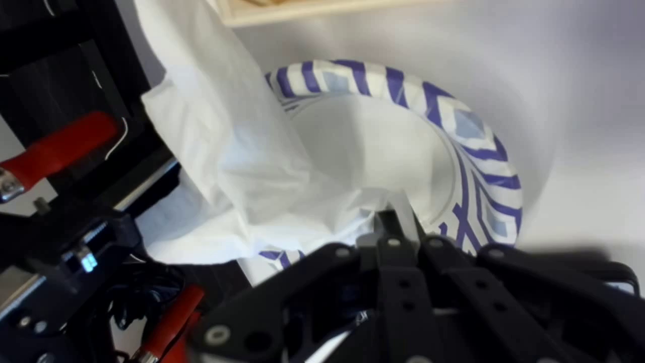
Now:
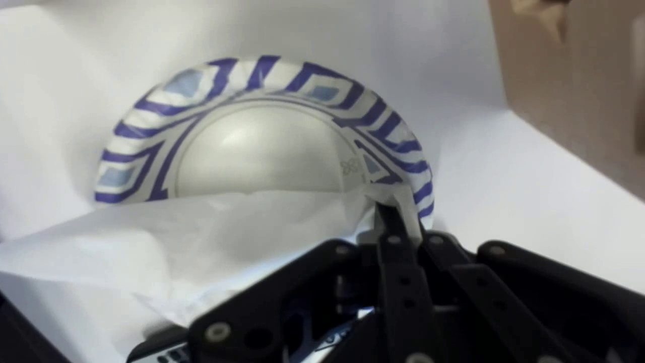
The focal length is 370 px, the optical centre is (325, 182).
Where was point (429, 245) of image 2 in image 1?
on the gripper
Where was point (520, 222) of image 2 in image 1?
out of view
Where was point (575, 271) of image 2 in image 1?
on the gripper
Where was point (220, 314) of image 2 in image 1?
on the gripper
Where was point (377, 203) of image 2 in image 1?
moved
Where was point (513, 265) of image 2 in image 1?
on the gripper
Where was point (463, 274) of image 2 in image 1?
on the gripper
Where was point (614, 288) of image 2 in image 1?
on the gripper
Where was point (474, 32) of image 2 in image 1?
out of view
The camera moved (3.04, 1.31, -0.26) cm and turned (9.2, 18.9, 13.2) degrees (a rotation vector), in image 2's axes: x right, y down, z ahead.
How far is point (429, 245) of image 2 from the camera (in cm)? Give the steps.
In image 1: it moves with the camera, so can't triangulate
Depth by eye ≈ 12.5 cm
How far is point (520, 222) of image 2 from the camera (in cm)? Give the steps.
In image 1: out of view, so can't triangulate
Depth by eye ≈ 22.5 cm
